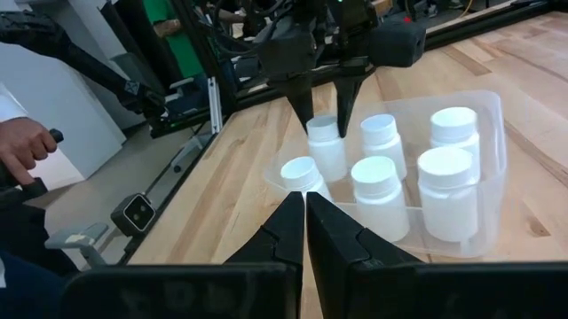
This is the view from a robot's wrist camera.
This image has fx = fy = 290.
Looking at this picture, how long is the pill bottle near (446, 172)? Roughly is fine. 7cm.
